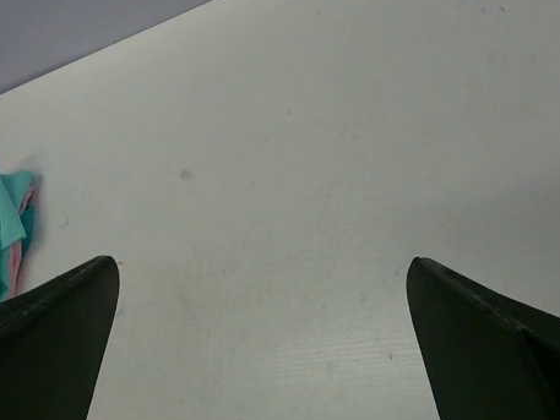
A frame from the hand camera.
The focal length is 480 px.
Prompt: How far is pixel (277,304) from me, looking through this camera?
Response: ~45.1 cm

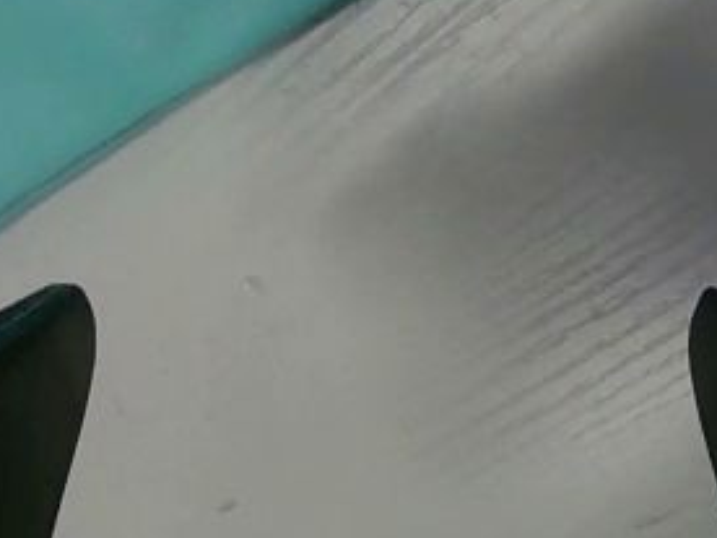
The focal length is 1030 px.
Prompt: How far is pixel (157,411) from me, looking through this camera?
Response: ~23.2 cm

